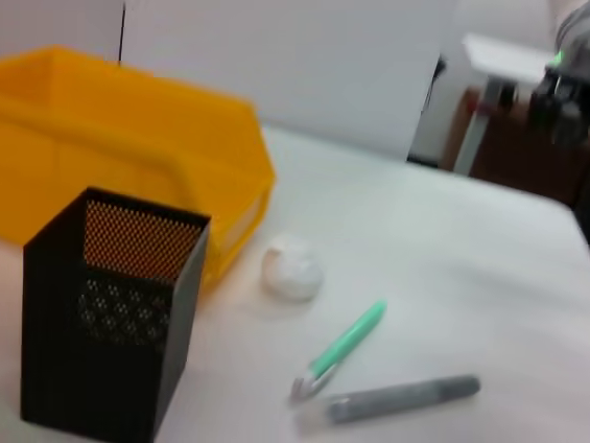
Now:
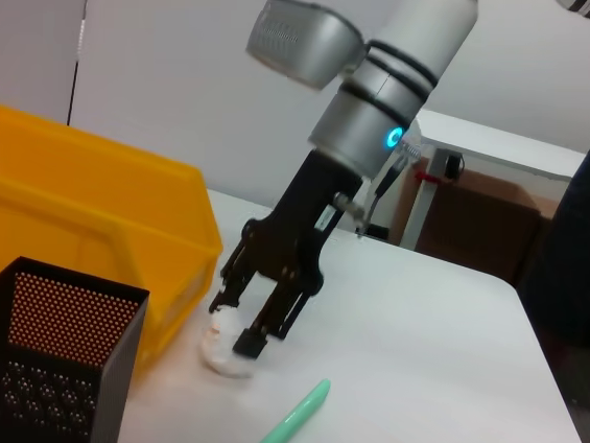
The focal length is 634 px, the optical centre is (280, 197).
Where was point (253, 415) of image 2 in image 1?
[312, 333]
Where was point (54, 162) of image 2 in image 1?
[111, 99]
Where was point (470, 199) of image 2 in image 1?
[525, 126]
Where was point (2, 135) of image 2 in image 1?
[60, 74]
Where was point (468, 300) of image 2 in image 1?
[523, 224]
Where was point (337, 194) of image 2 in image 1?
moved
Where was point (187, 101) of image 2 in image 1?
[233, 35]
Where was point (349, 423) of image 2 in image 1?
[405, 340]
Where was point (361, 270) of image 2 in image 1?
[414, 197]
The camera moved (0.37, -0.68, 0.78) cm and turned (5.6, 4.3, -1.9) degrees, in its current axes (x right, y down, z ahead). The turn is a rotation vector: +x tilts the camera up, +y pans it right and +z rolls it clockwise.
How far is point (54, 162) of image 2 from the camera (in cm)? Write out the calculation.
In image 1: (111, 99)
Lens distortion: small
With the camera's turn undone = (111, 99) rotated by (-5.6, -4.3, 1.9) degrees = (63, 154)
Shift in x = 63 - 54 = 9 px, too small to triangulate
Estimated depth ≈ 52.2 cm
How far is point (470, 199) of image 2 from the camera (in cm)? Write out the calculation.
In image 1: (525, 126)
Lens distortion: small
With the camera's turn undone = (525, 126) rotated by (-5.6, -4.3, 1.9) degrees = (472, 196)
Shift in y = 196 - 199 = -3 px, too small to triangulate
Estimated depth ≈ 241.0 cm
